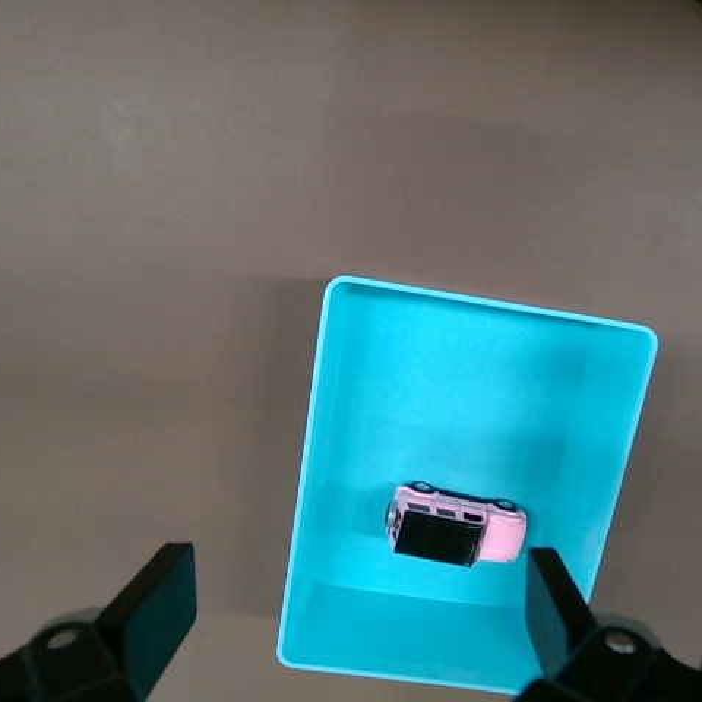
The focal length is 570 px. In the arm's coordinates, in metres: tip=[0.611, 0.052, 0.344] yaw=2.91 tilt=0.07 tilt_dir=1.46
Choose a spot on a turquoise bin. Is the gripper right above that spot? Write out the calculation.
Turquoise bin: at (476, 395)
Going straight down, the gripper lands at: (382, 350)
Offset right in the image: about 0.081 m
Offset up in the image: about -0.042 m
Image right, in the arm's axes = (cos(yaw), sin(yaw)) = (cos(2.91), sin(2.91)) = (-0.973, 0.230)
Image up, in the arm's axes = (-sin(yaw), cos(yaw)) = (-0.230, -0.973)
Move = offset right * image right + offset up * image up = 0.081 * (-0.973, 0.230) + (-0.042) * (-0.230, -0.973) = (-0.069, 0.059) m
Target = tip + move = (0.611, 0.052) + (-0.069, 0.059) = (0.542, 0.111) m
Distance to move = sqrt((-0.069)^2 + 0.059^2) = 0.091 m
Lined up (within 0.02 m)? 0.091 >= 0.02, so no
